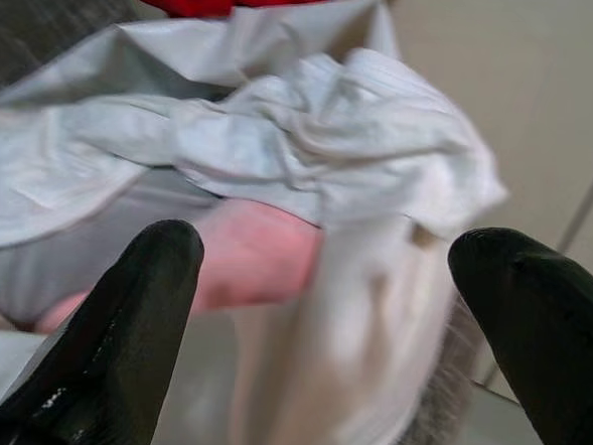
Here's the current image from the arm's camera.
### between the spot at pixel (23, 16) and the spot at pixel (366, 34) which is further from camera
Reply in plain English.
Given the spot at pixel (23, 16) and the spot at pixel (366, 34), the farther one from the lens is the spot at pixel (23, 16).

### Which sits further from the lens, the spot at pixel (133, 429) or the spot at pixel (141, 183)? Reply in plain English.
Between the spot at pixel (141, 183) and the spot at pixel (133, 429), the more distant from the lens is the spot at pixel (141, 183).

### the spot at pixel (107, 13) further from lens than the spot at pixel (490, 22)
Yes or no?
Yes

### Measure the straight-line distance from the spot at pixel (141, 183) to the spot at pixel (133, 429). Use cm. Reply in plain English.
The segment joining the spot at pixel (141, 183) and the spot at pixel (133, 429) has a length of 25.8 cm.

